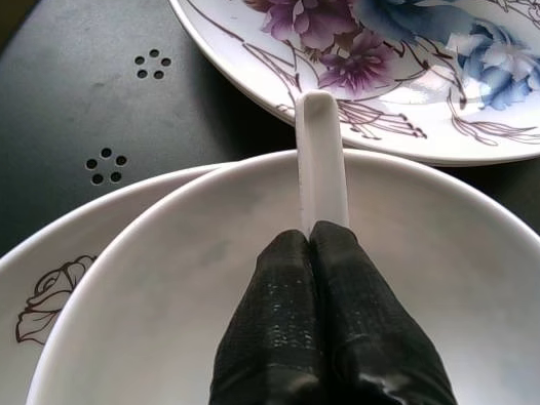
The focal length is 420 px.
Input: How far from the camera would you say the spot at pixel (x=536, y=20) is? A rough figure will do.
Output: Along the camera's viewing axis, the spot at pixel (x=536, y=20) is 19 cm out.
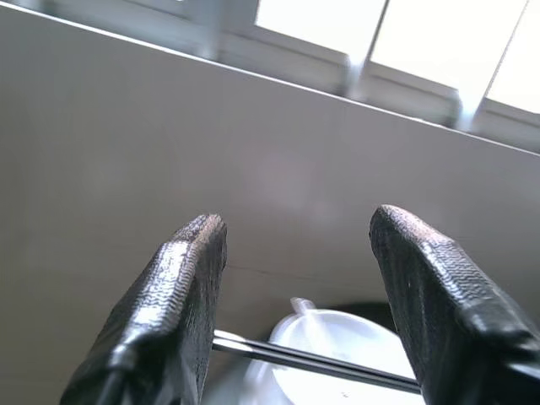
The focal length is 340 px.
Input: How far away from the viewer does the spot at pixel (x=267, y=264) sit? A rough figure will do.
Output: By my estimate, the spot at pixel (x=267, y=264) is 43 cm from the camera.
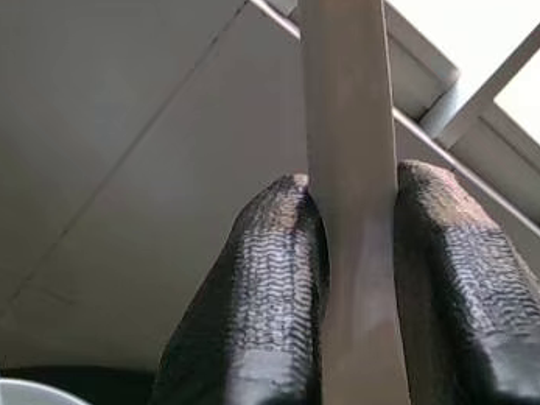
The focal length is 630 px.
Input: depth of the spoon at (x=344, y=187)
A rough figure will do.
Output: Measured from the camera, the spoon at (x=344, y=187) is 10 cm away.
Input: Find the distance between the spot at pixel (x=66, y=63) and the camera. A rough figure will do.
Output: The camera depth at the spot at pixel (x=66, y=63) is 36 cm.
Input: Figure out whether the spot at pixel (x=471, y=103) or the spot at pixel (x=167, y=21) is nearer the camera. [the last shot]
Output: Looking at the spot at pixel (x=167, y=21) and the spot at pixel (x=471, y=103), the camera sits closer to the spot at pixel (x=167, y=21).
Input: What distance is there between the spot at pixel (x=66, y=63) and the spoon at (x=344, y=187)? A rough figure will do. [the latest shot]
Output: The Euclidean distance from the spot at pixel (x=66, y=63) to the spoon at (x=344, y=187) measures 31 cm.
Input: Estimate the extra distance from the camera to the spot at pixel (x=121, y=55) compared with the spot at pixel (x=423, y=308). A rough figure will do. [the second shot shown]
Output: Subtracting the depth of the spot at pixel (x=423, y=308) from that of the spot at pixel (x=121, y=55) gives 27 cm.
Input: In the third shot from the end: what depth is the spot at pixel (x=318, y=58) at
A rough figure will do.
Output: In camera coordinates, the spot at pixel (x=318, y=58) has a depth of 18 cm.
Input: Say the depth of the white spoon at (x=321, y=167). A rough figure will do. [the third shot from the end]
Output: The picture puts the white spoon at (x=321, y=167) at a depth of 11 cm.
